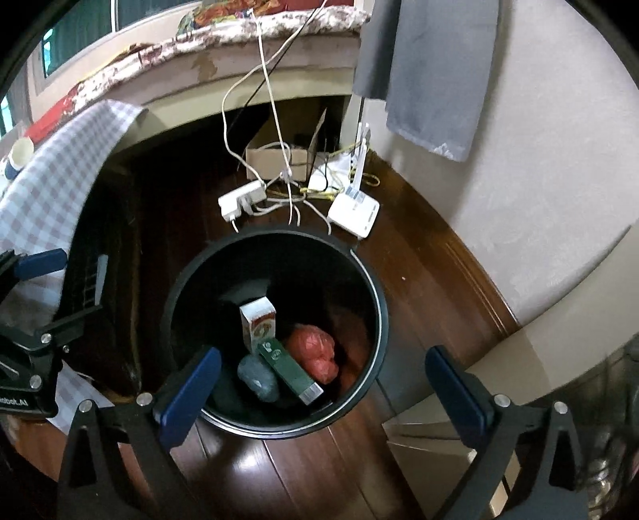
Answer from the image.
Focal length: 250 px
### Need depth of the white power strip at pixel [238, 197] from the camera.
60.8 centimetres.

### Can you tell if the black bin at pixel [376, 320] is more than 55 centimetres away from the camera? Reply YES or NO.
NO.

### Measure the straight-line distance from the green carton at pixel [290, 370] to the spot at [221, 76].
67.6 centimetres.

### Estimate how far the spot at [408, 125] lies from the black bin at pixel [376, 320] in the physical scene.
30.1 centimetres.

